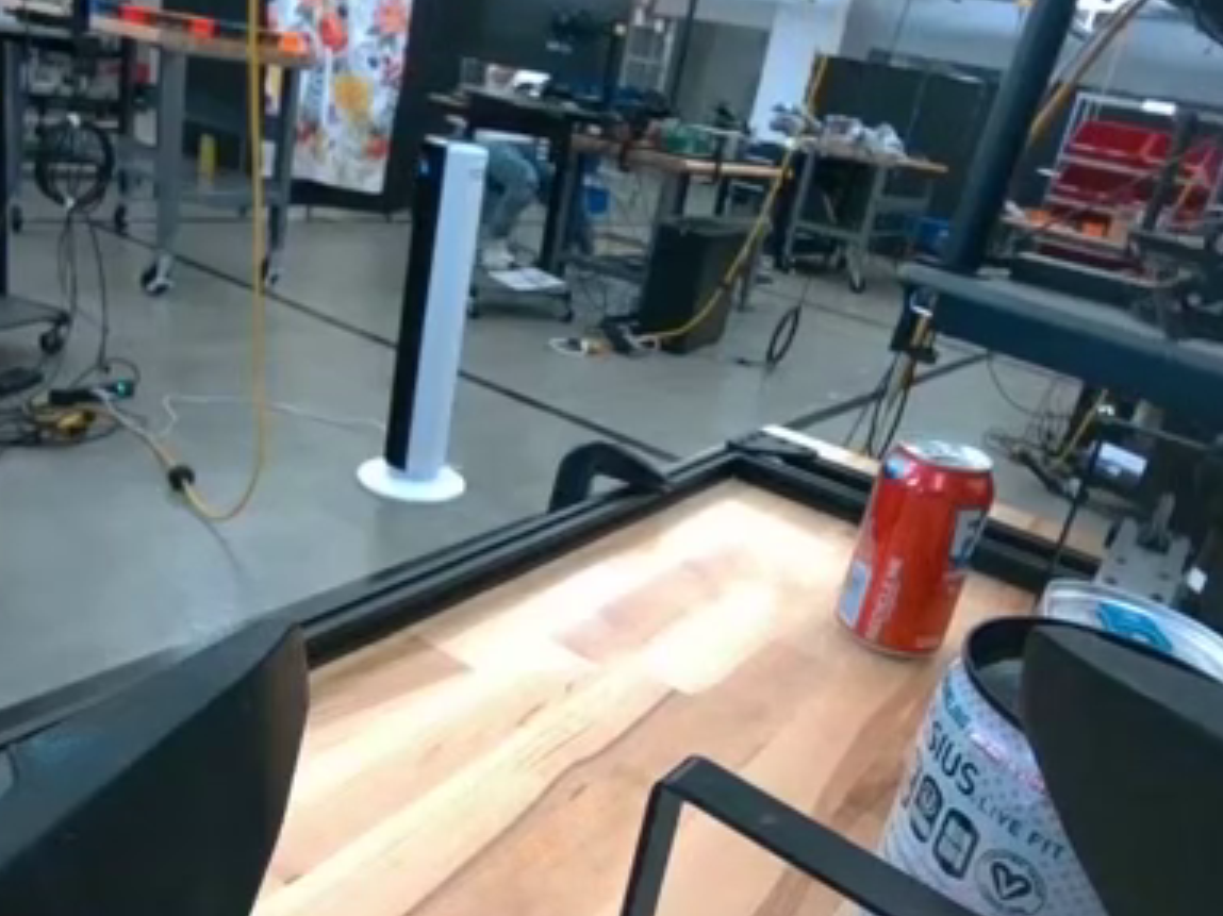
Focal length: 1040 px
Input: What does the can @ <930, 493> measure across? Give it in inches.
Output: 2.5 inches
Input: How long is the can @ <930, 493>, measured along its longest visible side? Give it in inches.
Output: 5.1 inches
